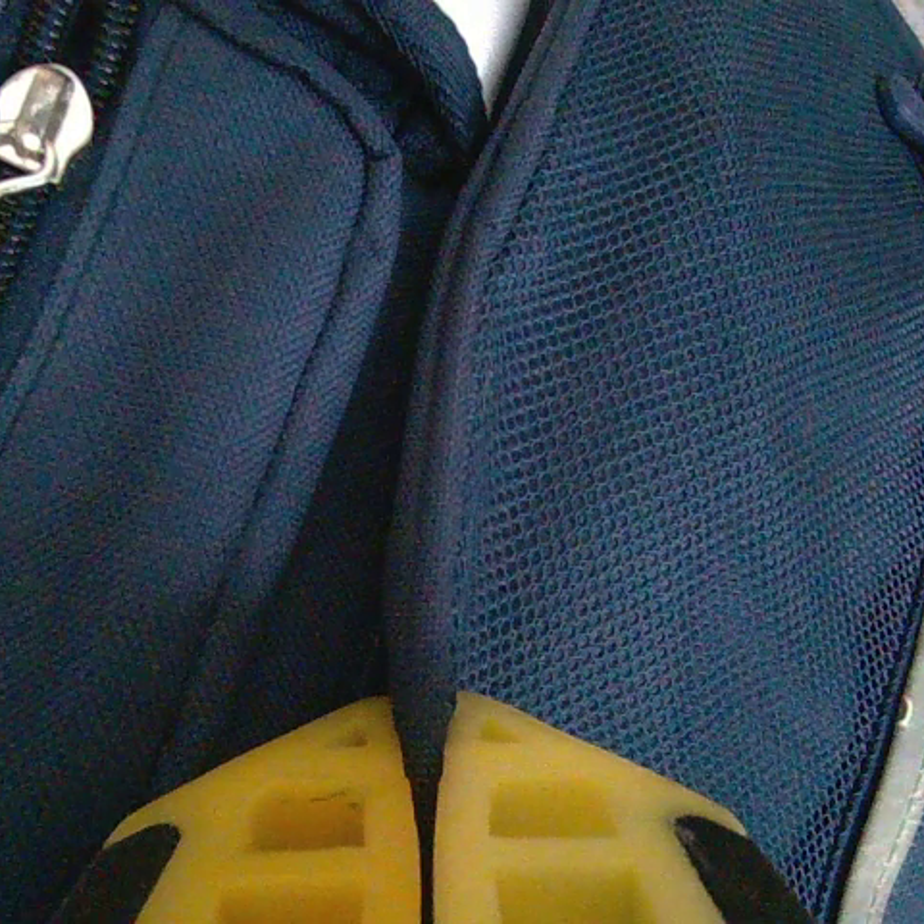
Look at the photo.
<question>How far to the left or right of where the gripper is pointing is the zip at (49, 106)?
a) 5 centimetres to the right b) 5 centimetres to the left</question>
<answer>b</answer>
<question>wrist camera: gripper needs up or down to point at the zip at (49, 106)?
a) down b) up</question>
<answer>b</answer>
<question>how much further does the gripper need to advance to be level with the zip at (49, 106)
a) 6 centimetres b) 3 centimetres</question>
<answer>b</answer>
